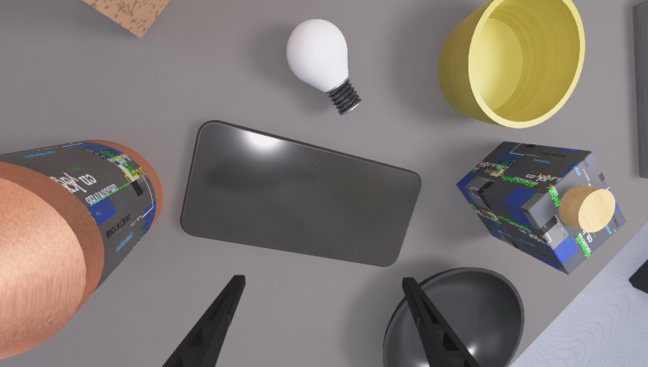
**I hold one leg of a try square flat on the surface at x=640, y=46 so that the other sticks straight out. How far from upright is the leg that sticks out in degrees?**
~90 deg

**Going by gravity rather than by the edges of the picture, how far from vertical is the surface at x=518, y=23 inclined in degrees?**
~11 deg

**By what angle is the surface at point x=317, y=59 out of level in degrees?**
~22 deg

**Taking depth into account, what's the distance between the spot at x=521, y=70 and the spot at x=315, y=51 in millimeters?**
~165 mm

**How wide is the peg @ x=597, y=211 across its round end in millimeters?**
~25 mm

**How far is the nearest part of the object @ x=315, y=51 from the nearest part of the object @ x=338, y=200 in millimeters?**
~25 mm

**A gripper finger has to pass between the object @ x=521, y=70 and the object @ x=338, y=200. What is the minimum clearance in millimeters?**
~52 mm

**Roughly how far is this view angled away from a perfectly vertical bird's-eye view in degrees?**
~18 deg

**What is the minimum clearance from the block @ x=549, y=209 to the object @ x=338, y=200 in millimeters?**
~34 mm

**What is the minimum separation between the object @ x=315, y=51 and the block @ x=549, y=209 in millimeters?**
~106 mm

